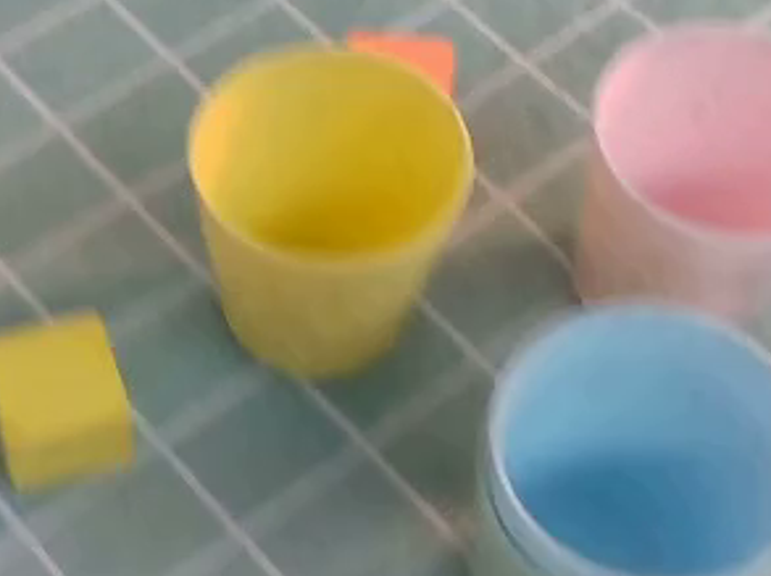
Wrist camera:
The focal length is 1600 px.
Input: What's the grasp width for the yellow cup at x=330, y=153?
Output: Roughly 7.4 cm
